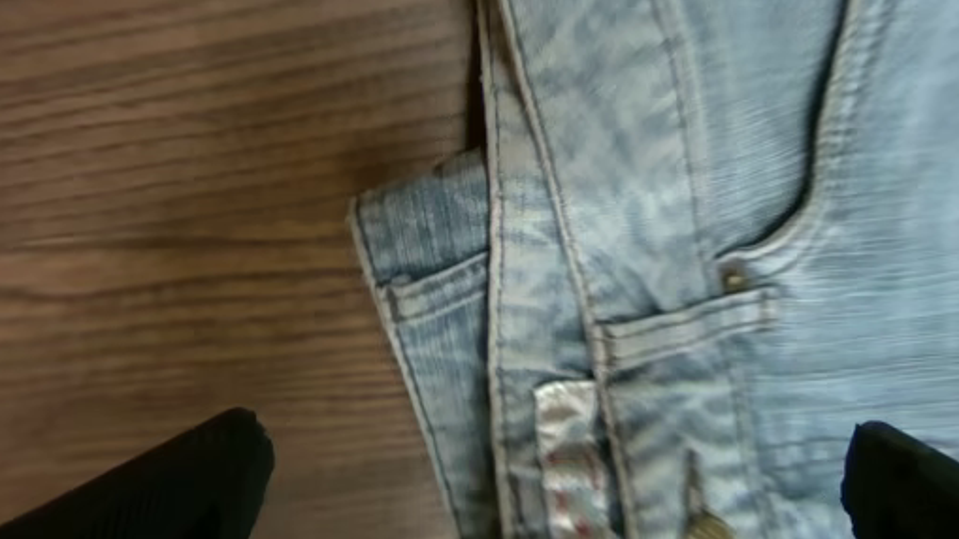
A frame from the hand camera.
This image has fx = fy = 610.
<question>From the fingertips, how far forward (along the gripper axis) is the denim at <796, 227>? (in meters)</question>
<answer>0.099 meters.</answer>
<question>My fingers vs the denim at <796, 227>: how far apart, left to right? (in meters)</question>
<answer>0.074 meters right.</answer>
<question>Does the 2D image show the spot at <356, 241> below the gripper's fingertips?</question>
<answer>No.</answer>
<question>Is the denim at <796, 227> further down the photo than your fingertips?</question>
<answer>No.</answer>
